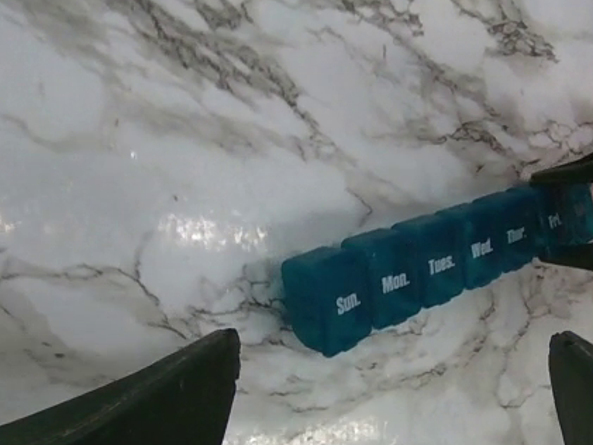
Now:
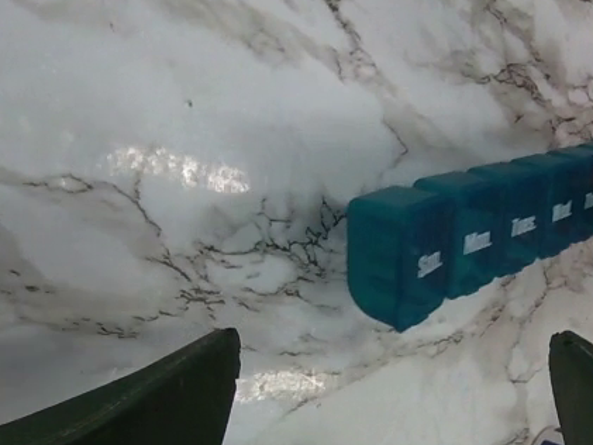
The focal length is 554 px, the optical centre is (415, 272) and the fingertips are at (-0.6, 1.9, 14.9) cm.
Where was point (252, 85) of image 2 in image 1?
[227, 176]
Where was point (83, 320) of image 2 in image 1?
[100, 377]
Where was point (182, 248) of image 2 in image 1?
[178, 313]
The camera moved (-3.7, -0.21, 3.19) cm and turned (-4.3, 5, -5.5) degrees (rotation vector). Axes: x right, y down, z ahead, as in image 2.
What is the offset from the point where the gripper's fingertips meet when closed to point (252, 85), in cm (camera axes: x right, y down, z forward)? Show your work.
Match in image 1: (227, 176)
Lens distortion: small
Without the rotation = (227, 176) rotated by (4.3, -5, 5.5) degrees = (180, 107)
Parallax in x = 180 - 252 = -72 px
Pixels from centre = 180 - 415 = -235 px
Depth = (focal length · move right - pixels from centre · move ahead) / parallax = (554 · (-3.7) - (-235) · 3.19) / (-72) = (-2049.8 - (-749.65)) / (-72) = -1300.15 / (-72) = 18.1 cm
Right of the camera = (x - centre x) · depth / focal length = (252 - 415) · 18.1 / 554 = -5.3 cm
Down from the camera = (y - centre y) · depth / focal length = (85 - 272) · 18.1 / 554 = -6.1 cm
Offset = (right, down, depth) - fingertips = (-5.3, -6.1, 18.1) - (-0.6, 1.9, 14.9) = (-4.7, -8.0, 3.2) cm
Is that point where the fingertips would close? no
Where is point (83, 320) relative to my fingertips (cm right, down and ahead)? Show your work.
Match in image 1: (100, 377)
Lens distortion: small
Without the rotation = (100, 377) rotated by (4.3, -5, 5.5) degrees = (29, 305)
Parallax in x = 29 - 83 = -54 px
Pixels from centre = 29 - 415 = -386 px
Depth = (focal length · move right - pixels from centre · move ahead) / parallax = (554 · (-3.7) - (-386) · 3.19) / (-54) = (-2049.8 - (-1231.34)) / (-54) = -818.46 / (-54) = 15.2 cm
Right of the camera = (x - centre x) · depth / focal length = (83 - 415) · 15.2 / 554 = -9.1 cm
Down from the camera = (y - centre y) · depth / focal length = (320 - 272) · 15.2 / 554 = 1.3 cm
Offset = (right, down, depth) - fingertips = (-9.1, 1.3, 15.2) - (-0.6, 1.9, 14.9) = (-8.5, -0.6, 0.3) cm
Is that point where the fingertips would close? no
